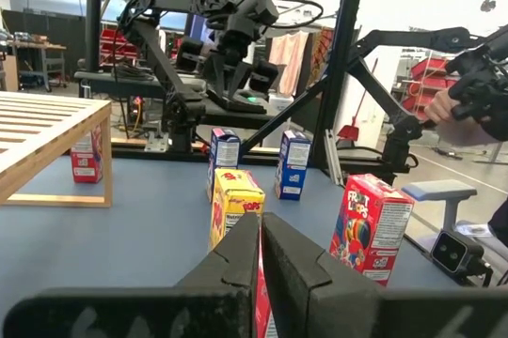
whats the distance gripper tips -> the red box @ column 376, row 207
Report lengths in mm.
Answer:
279 millimeters.
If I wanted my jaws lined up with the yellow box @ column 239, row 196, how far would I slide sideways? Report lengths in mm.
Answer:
Left: 3 millimeters.
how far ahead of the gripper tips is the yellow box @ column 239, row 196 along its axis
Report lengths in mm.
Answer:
181 millimeters.
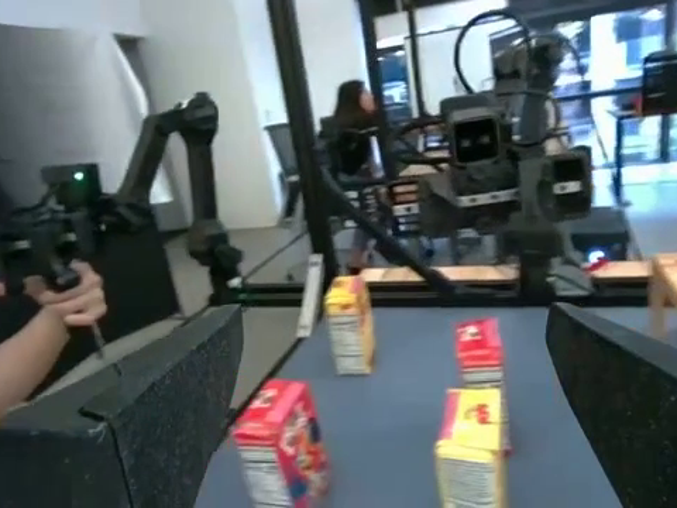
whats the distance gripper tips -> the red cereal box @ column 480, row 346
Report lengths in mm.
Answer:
333 millimeters.
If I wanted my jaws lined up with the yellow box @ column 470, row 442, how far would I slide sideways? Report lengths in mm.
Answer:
Right: 62 millimeters.
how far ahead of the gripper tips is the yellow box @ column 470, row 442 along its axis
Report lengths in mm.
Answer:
145 millimeters.
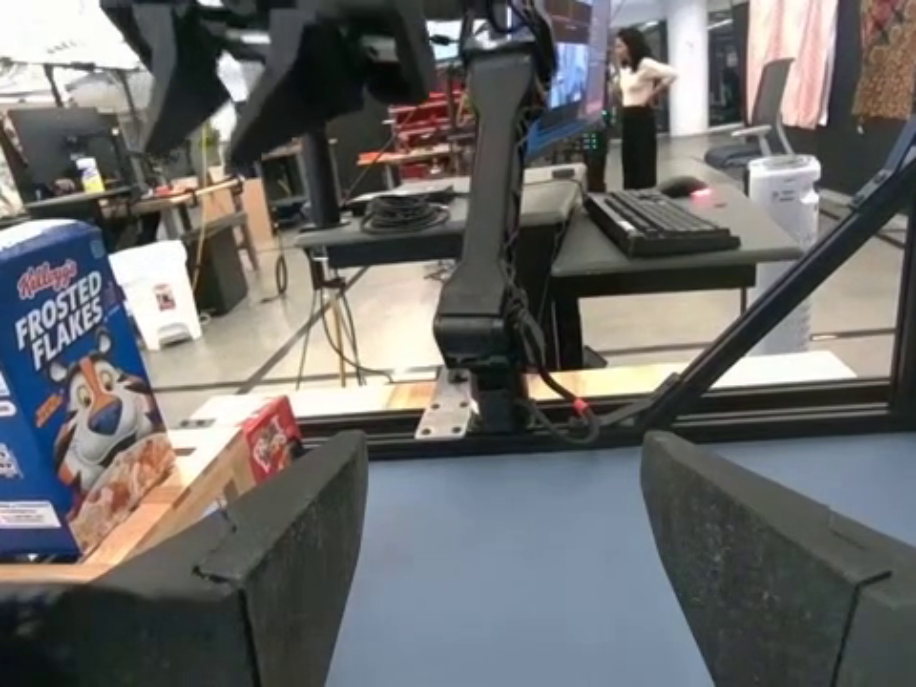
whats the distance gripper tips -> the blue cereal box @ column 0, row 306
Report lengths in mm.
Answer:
211 millimeters.
